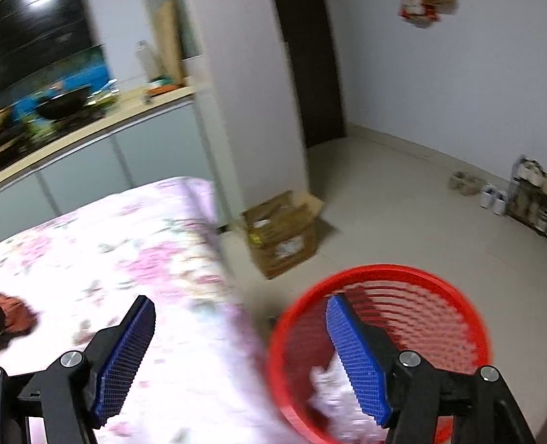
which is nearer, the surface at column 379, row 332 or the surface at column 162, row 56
the surface at column 379, row 332
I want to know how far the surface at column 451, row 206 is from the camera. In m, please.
It's 1.43 m away.
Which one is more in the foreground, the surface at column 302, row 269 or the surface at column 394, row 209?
The surface at column 302, row 269 is nearer the lens.
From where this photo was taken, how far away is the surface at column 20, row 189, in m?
0.91 m, roughly.
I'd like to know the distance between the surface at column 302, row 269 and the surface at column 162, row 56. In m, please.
About 1.20 m, straight-line.
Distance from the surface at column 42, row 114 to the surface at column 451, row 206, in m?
It's about 2.11 m.
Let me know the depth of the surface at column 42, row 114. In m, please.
I'd estimate 1.01 m.
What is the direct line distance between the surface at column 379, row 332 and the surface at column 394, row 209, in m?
I get 1.54 m.
